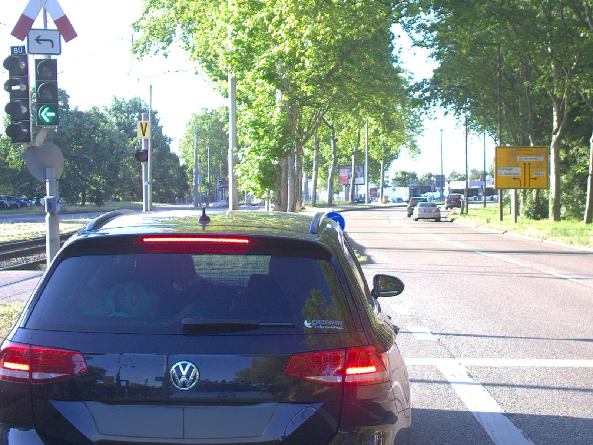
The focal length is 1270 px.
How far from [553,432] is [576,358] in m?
3.85

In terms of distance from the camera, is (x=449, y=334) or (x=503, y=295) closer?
(x=449, y=334)

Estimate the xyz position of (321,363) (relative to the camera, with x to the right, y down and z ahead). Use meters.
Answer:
(0.09, 0.53, 4.77)

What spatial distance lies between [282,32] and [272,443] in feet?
122

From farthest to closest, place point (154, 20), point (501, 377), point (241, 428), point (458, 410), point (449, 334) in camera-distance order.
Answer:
point (154, 20), point (449, 334), point (501, 377), point (458, 410), point (241, 428)

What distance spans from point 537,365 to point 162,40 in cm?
5261

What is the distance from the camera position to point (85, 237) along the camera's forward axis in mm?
5461

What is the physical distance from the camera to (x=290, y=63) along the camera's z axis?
1646 inches

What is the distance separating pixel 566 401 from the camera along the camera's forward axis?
379 inches

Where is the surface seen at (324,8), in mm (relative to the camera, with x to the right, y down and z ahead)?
(901, -6943, 41520)

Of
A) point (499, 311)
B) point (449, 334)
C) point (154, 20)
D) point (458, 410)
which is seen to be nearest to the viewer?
point (458, 410)

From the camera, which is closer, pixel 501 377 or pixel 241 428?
pixel 241 428

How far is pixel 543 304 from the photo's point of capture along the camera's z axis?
1873 centimetres

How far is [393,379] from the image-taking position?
16.5ft

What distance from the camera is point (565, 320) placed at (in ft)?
53.0

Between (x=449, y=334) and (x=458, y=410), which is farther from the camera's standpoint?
(x=449, y=334)

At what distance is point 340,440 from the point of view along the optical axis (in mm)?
4771

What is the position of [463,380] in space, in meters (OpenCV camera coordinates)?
(1.41, 1.32, 10.68)

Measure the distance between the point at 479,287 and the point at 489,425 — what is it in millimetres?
13597

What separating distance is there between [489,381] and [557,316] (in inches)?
251

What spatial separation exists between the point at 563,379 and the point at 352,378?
6280 millimetres

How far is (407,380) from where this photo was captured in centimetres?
528

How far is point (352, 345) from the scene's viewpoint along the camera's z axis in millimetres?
4861
